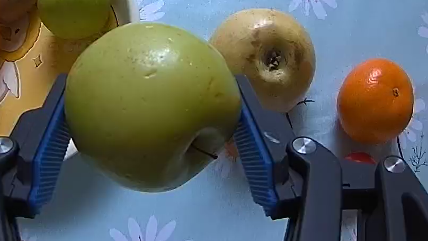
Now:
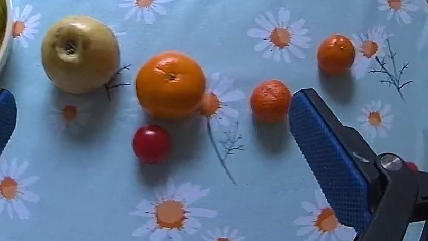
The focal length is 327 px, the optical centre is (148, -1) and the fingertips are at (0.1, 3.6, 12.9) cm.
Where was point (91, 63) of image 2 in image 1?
[298, 82]
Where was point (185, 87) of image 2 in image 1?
[406, 105]
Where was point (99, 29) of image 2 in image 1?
[302, 31]
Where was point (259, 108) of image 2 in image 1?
out of view
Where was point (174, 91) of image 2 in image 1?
[399, 110]
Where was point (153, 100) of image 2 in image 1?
[372, 123]
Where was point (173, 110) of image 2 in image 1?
[387, 133]
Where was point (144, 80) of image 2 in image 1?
[362, 97]
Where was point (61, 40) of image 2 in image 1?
[261, 50]
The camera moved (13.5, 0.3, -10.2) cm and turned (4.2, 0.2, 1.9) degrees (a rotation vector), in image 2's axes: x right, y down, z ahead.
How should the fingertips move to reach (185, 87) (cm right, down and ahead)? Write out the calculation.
Match in image 1: (406, 105)
Lens distortion: too large to triangulate
Depth by eye ≈ 24.6 cm
Right of the camera ≈ 2.9 cm
Down from the camera ≈ 6.8 cm
From the fingertips = (right, down, depth) - fingertips = (2.9, 6.8, 24.6) - (0.1, 3.6, 12.9) = (2.8, 3.2, 11.7) cm
Between the fingers? no
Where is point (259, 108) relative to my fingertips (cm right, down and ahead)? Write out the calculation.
Match in image 1: out of view, so can't triangulate
Depth by eye ≈ 24.2 cm
Right of the camera ≈ 9.0 cm
Down from the camera ≈ 8.7 cm
From the fingertips = (right, down, depth) - fingertips = (9.0, 8.7, 24.2) - (0.1, 3.6, 12.9) = (8.9, 5.1, 11.3) cm
Between the fingers? no
